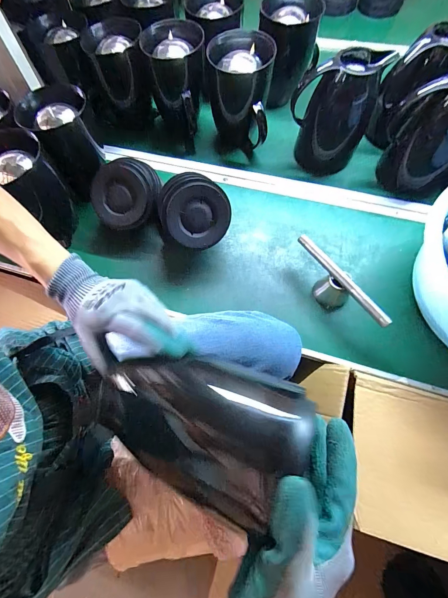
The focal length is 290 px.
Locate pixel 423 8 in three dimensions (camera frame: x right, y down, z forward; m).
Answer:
(0.671, -0.995, 1.042)

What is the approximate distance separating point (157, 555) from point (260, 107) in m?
0.75

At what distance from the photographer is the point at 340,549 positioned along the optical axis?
22.6cm

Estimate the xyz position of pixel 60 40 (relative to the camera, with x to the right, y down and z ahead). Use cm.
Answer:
(-36.0, -56.4, 58.7)

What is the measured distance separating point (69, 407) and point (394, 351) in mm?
524

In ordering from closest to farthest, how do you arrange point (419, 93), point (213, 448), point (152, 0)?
point (213, 448)
point (419, 93)
point (152, 0)

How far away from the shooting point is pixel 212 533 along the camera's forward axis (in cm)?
33.0

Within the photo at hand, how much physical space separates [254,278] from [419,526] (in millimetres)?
416

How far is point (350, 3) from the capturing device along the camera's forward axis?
90.1 cm

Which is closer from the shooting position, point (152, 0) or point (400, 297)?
point (400, 297)

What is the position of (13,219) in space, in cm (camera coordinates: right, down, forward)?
(-24.8, -9.4, 31.7)

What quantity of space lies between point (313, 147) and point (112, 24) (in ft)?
1.65

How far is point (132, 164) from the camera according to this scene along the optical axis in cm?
53.0

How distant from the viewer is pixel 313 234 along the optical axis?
0.62 metres

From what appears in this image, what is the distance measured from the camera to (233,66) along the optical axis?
22.76 inches

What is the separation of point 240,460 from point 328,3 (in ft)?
4.05

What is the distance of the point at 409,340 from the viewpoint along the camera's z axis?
547 mm

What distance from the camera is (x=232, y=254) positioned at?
1.963 ft

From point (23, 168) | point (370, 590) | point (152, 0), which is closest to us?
point (23, 168)

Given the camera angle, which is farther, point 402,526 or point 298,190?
point 298,190

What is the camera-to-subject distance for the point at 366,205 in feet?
2.14

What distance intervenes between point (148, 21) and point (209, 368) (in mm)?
744

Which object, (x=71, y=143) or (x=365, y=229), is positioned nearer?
(x=71, y=143)
